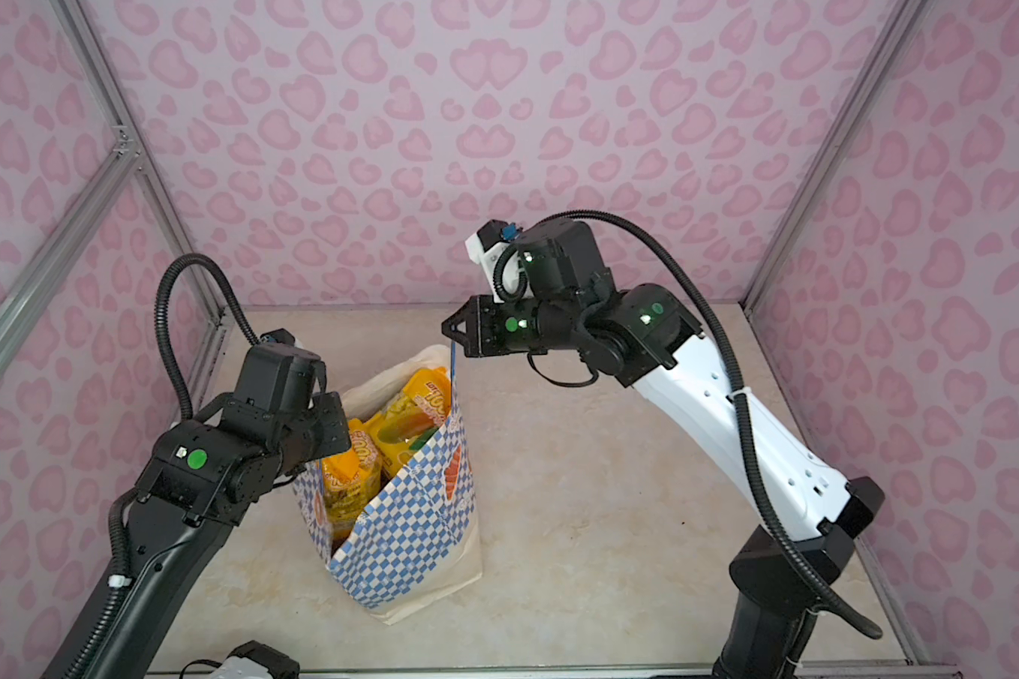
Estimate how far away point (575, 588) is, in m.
0.857
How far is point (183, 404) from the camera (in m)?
0.491
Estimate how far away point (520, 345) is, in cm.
58.3
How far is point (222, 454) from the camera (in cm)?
43.1
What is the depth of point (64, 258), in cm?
75.3
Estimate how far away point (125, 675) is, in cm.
39.3
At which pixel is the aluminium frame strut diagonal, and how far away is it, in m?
(47, 250), 0.750 m
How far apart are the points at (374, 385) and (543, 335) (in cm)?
31.8
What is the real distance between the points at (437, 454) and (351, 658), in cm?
35.1
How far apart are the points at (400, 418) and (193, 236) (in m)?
0.623
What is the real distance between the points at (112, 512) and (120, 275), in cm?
64.8
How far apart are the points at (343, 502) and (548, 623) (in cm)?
36.9
